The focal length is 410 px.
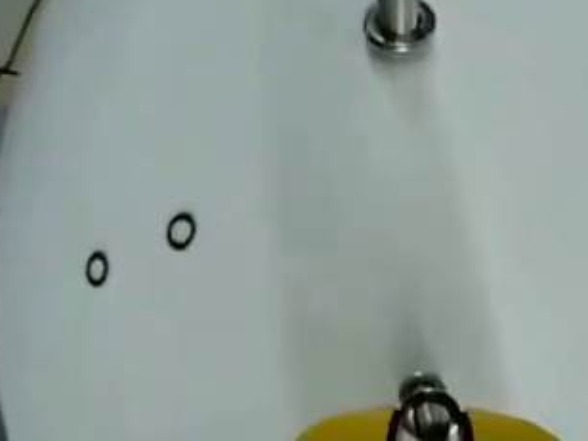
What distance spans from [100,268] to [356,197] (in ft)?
0.477

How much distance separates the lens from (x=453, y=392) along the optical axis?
14.5cm

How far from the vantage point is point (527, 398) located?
13.5 centimetres

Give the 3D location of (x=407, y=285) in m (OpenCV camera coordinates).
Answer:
(0.046, 0.027, 0.161)

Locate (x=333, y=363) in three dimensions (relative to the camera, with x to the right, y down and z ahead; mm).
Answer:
(14, 59, 162)

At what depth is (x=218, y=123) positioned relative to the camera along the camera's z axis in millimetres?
209

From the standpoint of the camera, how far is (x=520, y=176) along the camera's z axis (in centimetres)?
15.9

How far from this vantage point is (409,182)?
17.3 cm

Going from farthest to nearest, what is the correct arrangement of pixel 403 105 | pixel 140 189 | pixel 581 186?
pixel 140 189 → pixel 403 105 → pixel 581 186

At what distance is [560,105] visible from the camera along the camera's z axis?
0.532ft

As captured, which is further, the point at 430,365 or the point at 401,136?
the point at 401,136

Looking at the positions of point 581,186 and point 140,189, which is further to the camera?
point 140,189

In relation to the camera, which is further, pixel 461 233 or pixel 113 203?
pixel 113 203

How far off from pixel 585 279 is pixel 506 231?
42 mm

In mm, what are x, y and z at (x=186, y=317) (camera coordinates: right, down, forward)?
(-53, 45, 186)

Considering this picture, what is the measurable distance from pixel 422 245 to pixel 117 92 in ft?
0.696

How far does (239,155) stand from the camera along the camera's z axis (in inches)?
7.86

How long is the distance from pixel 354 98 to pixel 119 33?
196 millimetres

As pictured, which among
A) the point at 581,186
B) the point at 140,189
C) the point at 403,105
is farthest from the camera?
the point at 140,189

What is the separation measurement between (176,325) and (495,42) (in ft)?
0.705

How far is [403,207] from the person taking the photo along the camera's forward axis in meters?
0.171

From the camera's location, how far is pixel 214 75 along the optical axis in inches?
8.64

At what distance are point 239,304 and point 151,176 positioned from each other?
3.44 inches
